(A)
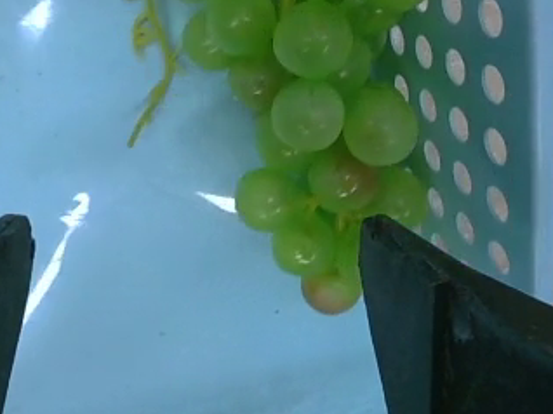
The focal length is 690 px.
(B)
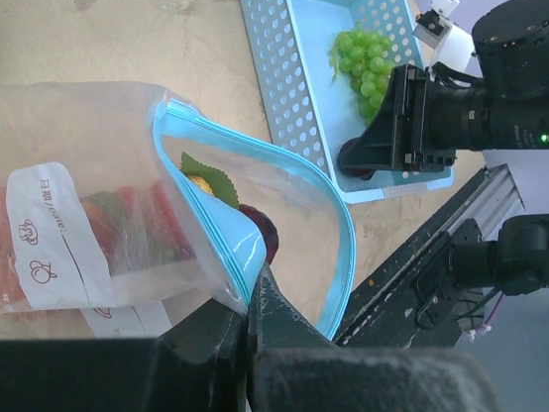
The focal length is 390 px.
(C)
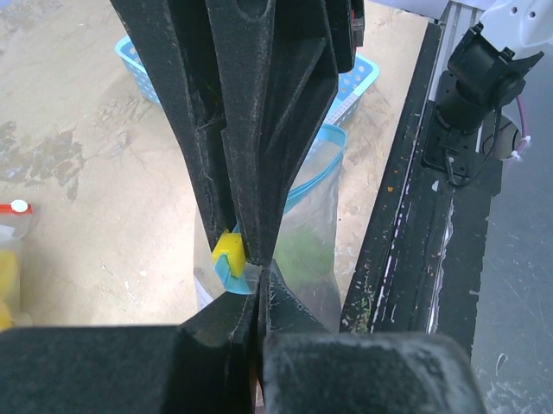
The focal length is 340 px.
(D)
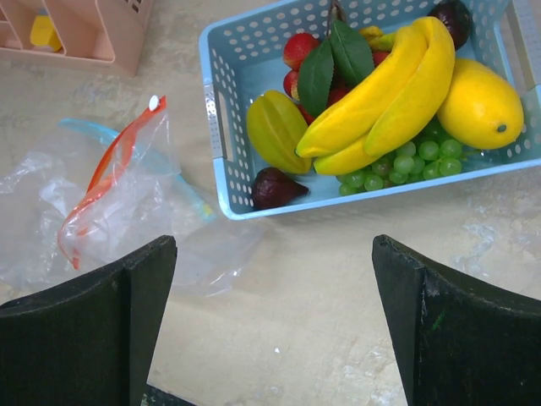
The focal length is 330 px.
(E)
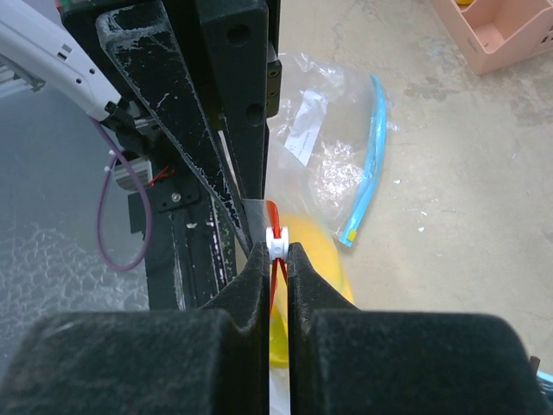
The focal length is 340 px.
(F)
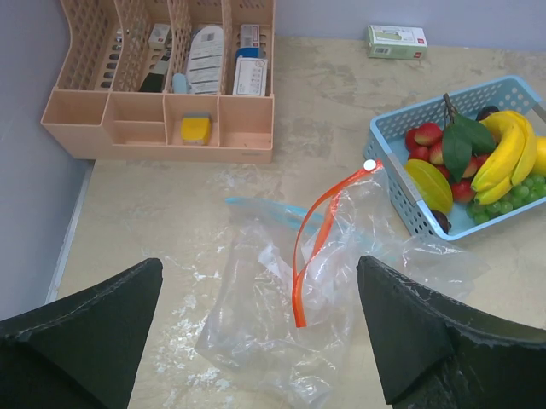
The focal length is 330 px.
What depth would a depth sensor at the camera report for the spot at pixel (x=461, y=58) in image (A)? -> Around 16.2 cm.
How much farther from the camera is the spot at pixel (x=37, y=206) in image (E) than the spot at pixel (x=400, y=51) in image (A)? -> 36.6 cm.
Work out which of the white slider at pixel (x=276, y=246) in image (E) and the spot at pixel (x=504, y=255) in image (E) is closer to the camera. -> The white slider at pixel (x=276, y=246) in image (E).
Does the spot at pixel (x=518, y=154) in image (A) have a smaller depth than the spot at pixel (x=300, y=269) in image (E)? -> No.
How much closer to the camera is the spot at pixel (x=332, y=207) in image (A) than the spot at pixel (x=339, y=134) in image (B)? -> 29.3 cm.
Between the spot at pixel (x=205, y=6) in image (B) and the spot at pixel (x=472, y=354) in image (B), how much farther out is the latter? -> Around 14.0 cm.
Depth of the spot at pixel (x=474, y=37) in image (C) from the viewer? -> Around 38.3 cm.
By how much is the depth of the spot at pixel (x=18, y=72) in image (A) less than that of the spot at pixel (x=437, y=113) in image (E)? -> 28.8 cm.
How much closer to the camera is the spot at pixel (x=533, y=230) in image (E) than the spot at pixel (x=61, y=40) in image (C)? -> 14.8 cm.
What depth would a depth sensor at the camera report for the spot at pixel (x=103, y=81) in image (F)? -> Around 59.5 cm.
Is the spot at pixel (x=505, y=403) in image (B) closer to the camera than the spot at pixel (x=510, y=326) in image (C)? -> No.
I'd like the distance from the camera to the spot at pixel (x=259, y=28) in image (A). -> Around 16.8 cm.
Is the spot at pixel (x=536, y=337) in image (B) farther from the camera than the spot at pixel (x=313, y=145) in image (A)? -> Yes.
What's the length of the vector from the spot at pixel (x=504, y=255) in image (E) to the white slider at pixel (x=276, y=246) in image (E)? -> Around 37.9 cm.
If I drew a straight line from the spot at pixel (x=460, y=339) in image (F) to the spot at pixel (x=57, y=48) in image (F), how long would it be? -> Around 63.7 cm.
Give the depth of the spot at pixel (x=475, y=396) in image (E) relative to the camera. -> Around 3.0 cm.
